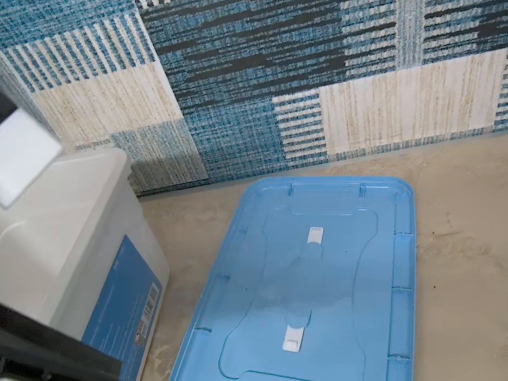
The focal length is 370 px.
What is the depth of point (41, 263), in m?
0.51
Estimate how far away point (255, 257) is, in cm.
48.5
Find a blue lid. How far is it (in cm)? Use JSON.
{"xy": [295, 356], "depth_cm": 38.9}
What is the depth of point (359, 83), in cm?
52.8
